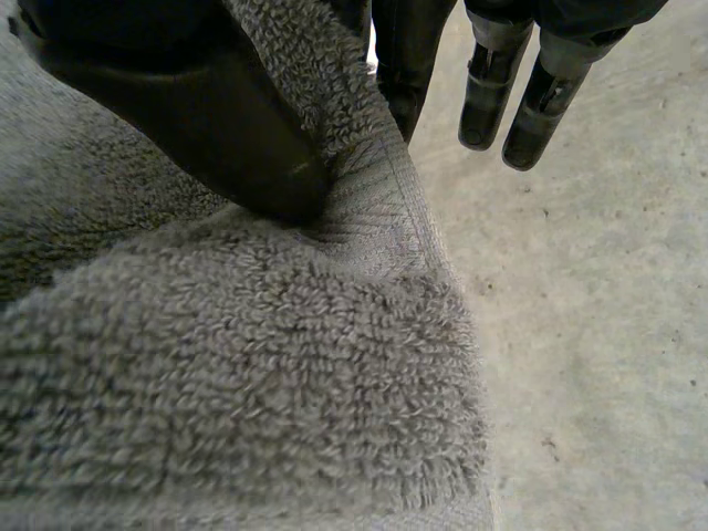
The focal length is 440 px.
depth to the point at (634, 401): 0.483 metres
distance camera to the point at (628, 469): 0.478 metres
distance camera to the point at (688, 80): 0.492 metres
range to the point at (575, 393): 0.514 metres
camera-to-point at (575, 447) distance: 0.508 metres
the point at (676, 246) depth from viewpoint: 0.480 metres
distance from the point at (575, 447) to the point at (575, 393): 0.062 metres
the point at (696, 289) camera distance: 0.466 metres
